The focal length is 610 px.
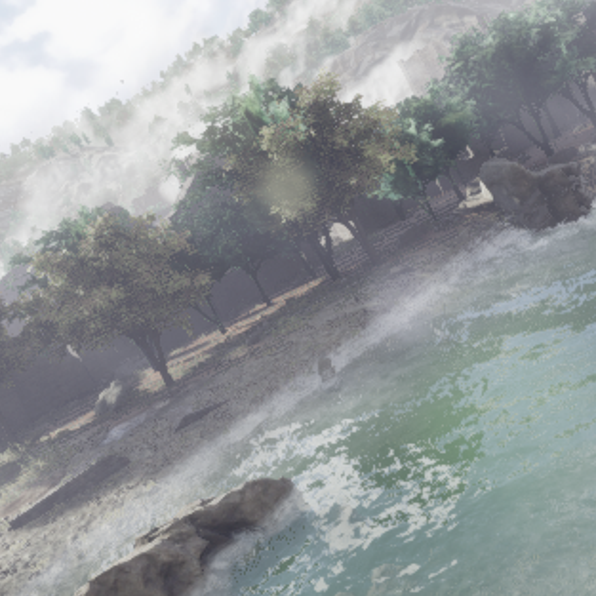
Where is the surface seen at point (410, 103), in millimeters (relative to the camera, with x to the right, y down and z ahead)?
(8009, -13796, 41434)

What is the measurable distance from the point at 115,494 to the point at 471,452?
12.0 metres

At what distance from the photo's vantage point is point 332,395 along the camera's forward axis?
74.1 feet

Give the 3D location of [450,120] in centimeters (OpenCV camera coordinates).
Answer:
(1078, -1252, 4116)

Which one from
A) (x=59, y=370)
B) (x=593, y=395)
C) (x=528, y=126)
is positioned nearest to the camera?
(x=593, y=395)

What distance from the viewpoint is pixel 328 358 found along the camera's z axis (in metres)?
23.9

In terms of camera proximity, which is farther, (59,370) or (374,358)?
(59,370)

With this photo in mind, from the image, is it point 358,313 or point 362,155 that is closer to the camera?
point 358,313

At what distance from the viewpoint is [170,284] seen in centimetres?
2558

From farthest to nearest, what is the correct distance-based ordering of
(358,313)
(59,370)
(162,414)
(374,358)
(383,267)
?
(59,370) → (383,267) → (358,313) → (162,414) → (374,358)

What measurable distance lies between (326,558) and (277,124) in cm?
2347

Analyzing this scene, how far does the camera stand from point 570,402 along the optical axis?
51.6 ft

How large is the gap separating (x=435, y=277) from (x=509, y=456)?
16.2 metres

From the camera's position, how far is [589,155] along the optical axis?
142 ft

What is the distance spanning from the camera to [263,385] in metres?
25.0

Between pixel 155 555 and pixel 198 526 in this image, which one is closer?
pixel 155 555

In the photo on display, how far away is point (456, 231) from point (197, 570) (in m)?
27.2

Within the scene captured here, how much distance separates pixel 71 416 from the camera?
33265mm

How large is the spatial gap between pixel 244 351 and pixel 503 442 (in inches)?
629

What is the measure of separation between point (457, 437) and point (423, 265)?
16697 mm

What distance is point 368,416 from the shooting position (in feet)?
66.7

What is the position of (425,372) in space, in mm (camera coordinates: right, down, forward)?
(4537, 2522, 21472)

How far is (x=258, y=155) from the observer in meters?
35.0
